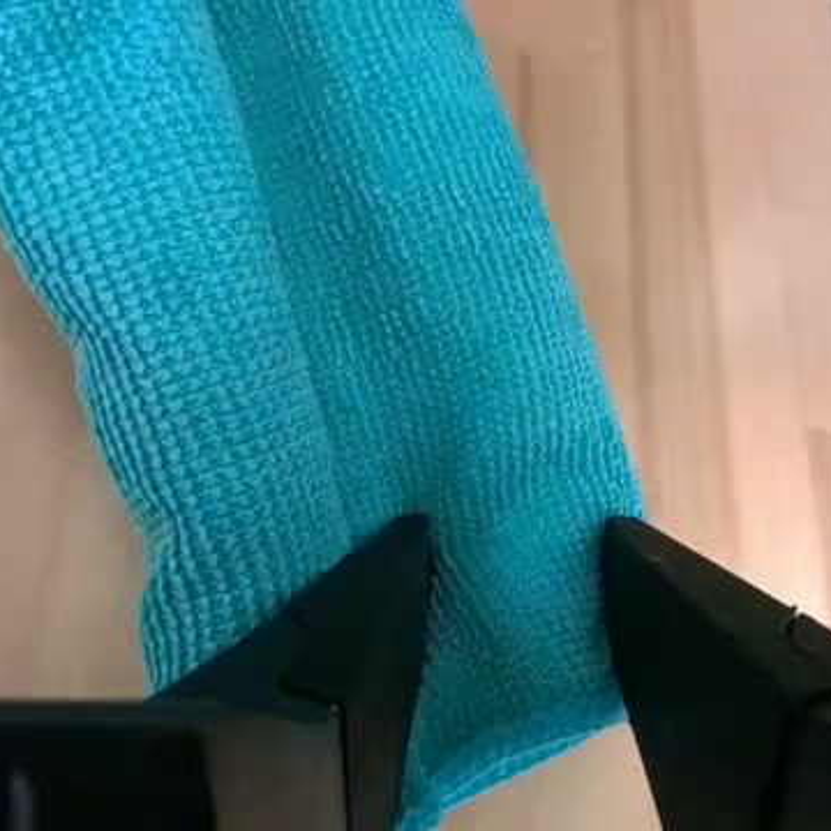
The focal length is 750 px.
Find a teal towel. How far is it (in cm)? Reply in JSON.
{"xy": [245, 160], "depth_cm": 11.5}
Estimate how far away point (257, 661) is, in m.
0.064
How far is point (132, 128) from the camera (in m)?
0.105
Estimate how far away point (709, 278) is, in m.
0.156
